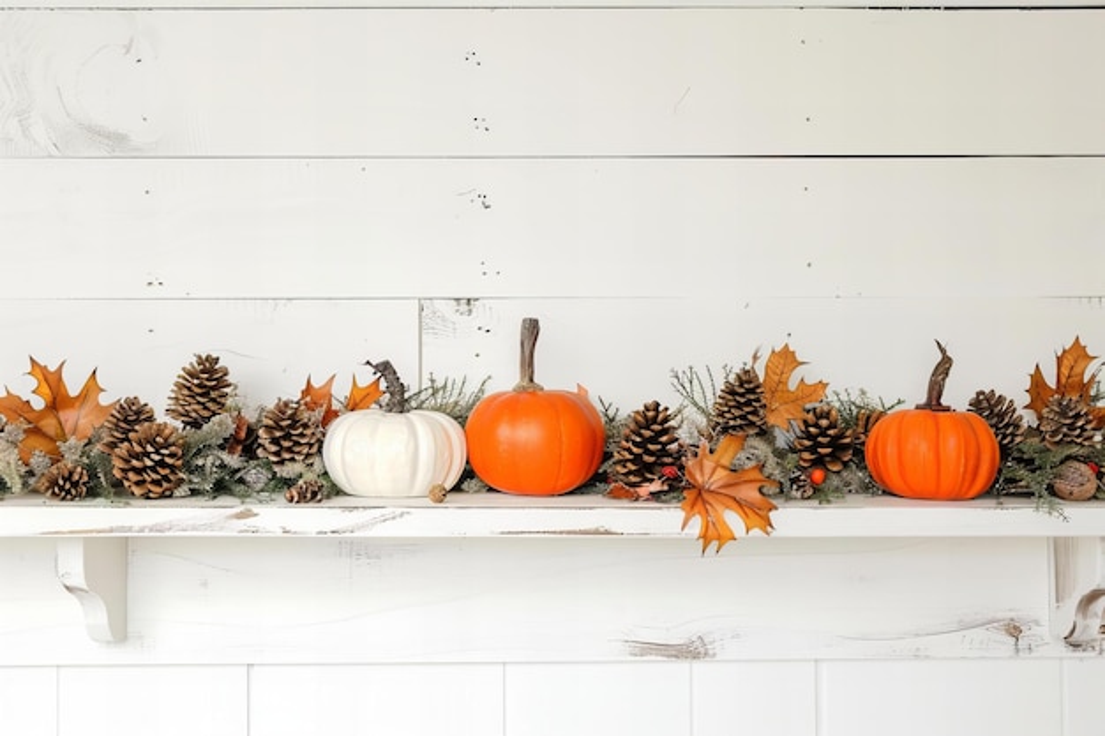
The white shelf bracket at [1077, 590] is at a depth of 153 cm.
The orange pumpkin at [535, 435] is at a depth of 138 cm.
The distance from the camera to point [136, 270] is 156 cm.
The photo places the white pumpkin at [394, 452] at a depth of 138 cm.
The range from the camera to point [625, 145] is 157 cm.
